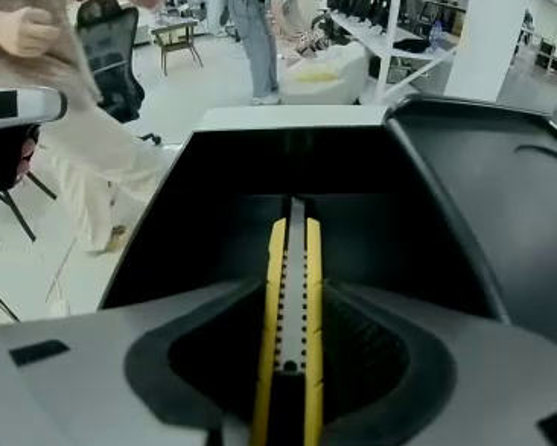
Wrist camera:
From the camera's point of view, is the spot at pixel column 113, row 6 or the spot at pixel column 171, row 22 farther away?
the spot at pixel column 171, row 22
How far into the scene is the spot at pixel column 172, row 131, counting from the camera?
1.71 m
Say which is nearer to the lens: the spot at pixel column 160, row 121 or the spot at pixel column 259, row 15.
the spot at pixel column 259, row 15
Work out how far the spot at pixel column 367, row 50 is from the camera's viewpoint.
1.41 m
Camera-to-spot at pixel column 169, row 99 range?
2.13 m
